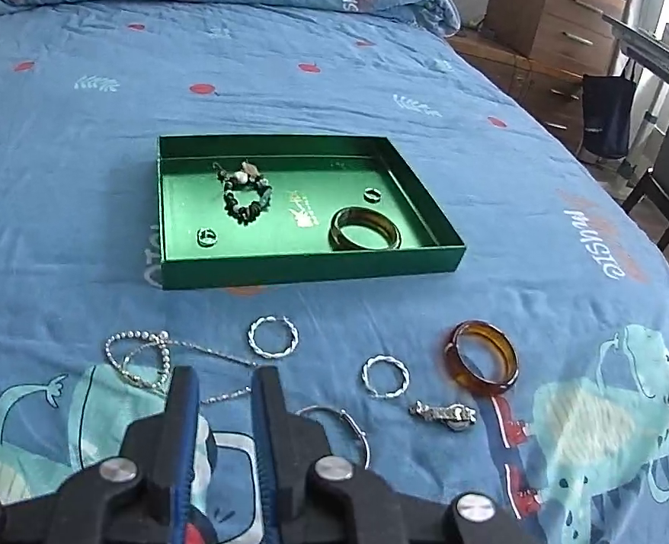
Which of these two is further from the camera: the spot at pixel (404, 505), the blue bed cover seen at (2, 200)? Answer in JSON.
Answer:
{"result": "blue bed cover seen at (2, 200)"}
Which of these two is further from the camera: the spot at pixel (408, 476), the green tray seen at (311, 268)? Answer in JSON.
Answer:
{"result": "green tray seen at (311, 268)"}
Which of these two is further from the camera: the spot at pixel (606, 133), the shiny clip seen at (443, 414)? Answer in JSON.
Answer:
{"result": "spot at pixel (606, 133)"}
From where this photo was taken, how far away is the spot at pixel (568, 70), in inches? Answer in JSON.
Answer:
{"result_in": 68.1}
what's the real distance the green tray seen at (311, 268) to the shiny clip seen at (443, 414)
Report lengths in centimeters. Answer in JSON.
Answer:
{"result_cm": 17.2}
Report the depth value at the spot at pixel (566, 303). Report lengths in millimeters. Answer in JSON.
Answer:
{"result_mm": 496}
